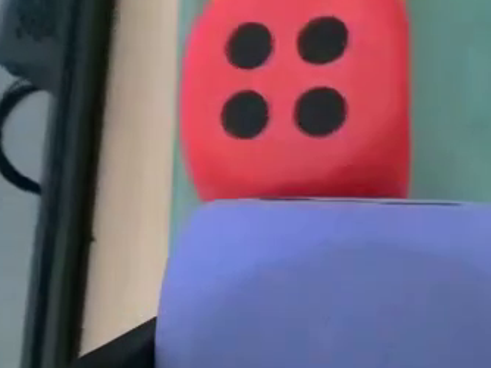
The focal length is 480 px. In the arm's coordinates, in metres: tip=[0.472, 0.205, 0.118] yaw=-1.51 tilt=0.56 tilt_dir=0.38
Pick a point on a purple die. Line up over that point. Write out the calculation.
Purple die: at (366, 364)
Spot straight below the gripper: (356, 328)
Gap right in the image: about 0.006 m
Gap up in the image: about -0.006 m
Image right, in the arm's axes = (cos(yaw), sin(yaw)) = (cos(-1.51), sin(-1.51)) = (0.061, -0.998)
Image up, in the arm's axes = (-sin(yaw), cos(yaw)) = (0.998, 0.061)
Move = gap right * image right + gap up * image up = 0.006 * (0.061, -0.998) + (-0.006) * (0.998, 0.061) = (-0.006, -0.006) m
Goal = tip + move = (0.472, 0.205) + (-0.006, -0.006) = (0.466, 0.199) m
Distance to move = sqrt((-0.006)^2 + (-0.006)^2) = 0.008 m
Lined up before moving (within 0.02 m)? 0.008 < 0.02, so yes
